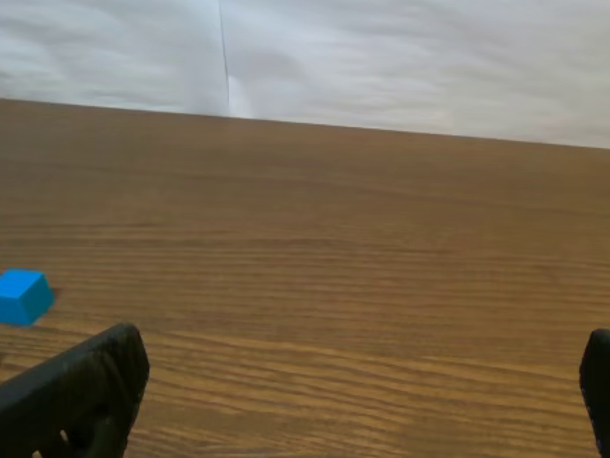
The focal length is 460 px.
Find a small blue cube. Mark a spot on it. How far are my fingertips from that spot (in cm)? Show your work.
Where the fingertips would meet: at (362, 352), depth ≈ 9.9 cm
Small blue cube: at (17, 296), depth ≈ 30.5 cm
Forward = object depth − fingertip depth = 30.5 − 9.9 = 20.6 cm
Right of the fingertips ≈ -23.1 cm
Down from the fingertips ≈ 2.7 cm
Distance = √(forward² + right² + down²) = √(20.6² + (-23.1)² + 2.7²) = 31.1 cm
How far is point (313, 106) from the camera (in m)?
0.63
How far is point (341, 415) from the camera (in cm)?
26.9
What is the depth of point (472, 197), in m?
0.49
